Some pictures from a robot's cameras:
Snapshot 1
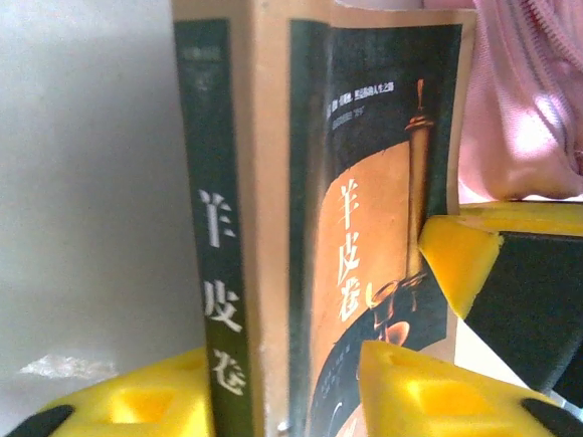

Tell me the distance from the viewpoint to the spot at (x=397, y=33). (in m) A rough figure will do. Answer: about 0.12 m
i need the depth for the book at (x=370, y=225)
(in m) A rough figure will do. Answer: about 0.13 m
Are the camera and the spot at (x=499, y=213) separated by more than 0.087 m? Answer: yes
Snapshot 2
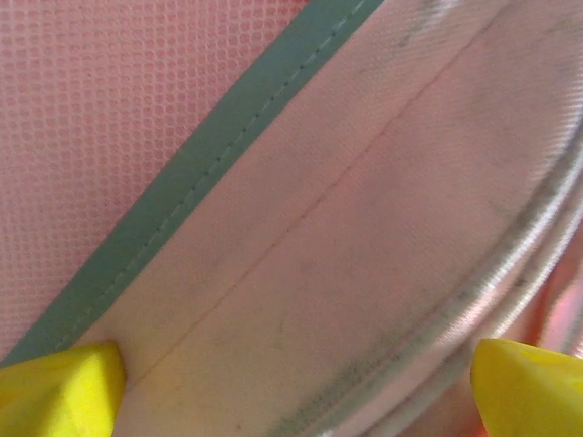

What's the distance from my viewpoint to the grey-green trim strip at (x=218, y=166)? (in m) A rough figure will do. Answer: about 0.09 m
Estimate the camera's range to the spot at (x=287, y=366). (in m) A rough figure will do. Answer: about 0.09 m
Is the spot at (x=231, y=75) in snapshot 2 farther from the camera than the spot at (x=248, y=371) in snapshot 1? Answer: yes
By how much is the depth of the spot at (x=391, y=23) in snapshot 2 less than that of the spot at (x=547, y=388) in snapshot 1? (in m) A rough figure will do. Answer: 0.04 m
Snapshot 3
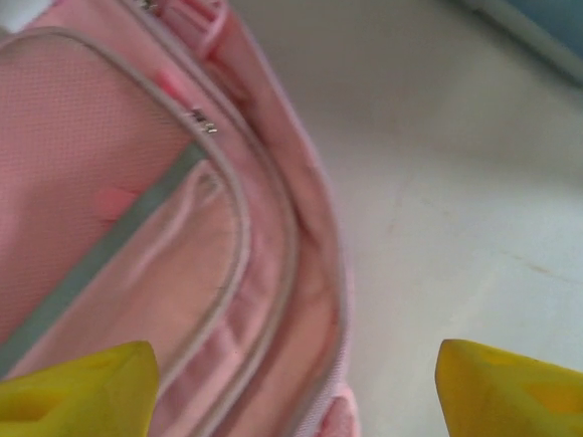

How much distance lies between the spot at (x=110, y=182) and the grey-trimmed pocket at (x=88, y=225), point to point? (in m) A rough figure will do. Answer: about 0.02 m
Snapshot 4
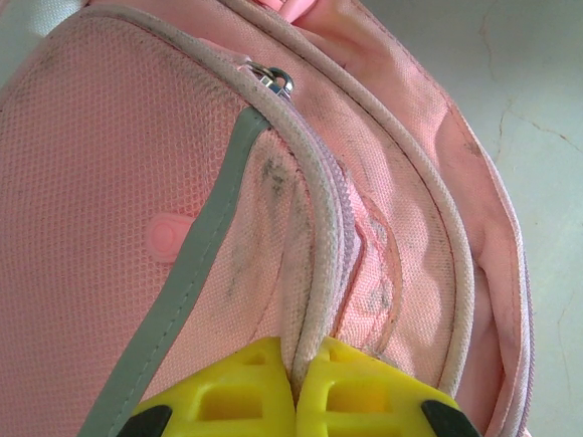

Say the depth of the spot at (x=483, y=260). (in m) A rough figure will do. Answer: about 0.13 m
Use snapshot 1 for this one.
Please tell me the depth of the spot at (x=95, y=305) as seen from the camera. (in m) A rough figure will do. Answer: about 0.10 m
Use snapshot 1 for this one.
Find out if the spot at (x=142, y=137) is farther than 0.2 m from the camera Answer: no
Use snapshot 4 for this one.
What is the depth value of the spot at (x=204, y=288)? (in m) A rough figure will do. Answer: about 0.10 m
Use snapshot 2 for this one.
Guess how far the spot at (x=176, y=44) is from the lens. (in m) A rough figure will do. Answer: about 0.09 m
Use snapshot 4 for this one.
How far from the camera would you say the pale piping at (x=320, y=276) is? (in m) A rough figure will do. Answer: about 0.08 m
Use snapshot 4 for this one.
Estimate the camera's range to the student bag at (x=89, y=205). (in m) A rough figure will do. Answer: about 0.11 m
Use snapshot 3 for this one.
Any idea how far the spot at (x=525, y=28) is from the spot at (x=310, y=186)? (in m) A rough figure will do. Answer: about 0.22 m
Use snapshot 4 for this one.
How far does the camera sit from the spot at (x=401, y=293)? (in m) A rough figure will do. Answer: about 0.11 m
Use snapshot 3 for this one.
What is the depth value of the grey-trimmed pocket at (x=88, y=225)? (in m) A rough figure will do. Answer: about 0.17 m
